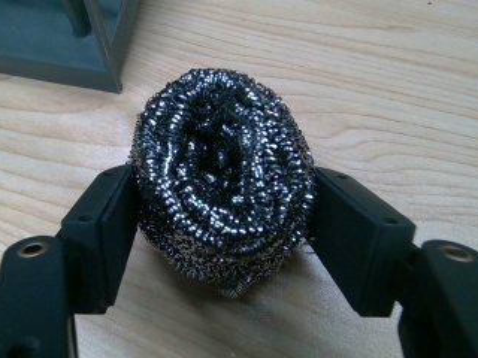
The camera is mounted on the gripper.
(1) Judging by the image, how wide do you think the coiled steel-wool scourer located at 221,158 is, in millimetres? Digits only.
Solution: 52
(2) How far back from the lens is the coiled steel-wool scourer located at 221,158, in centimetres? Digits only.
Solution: 9
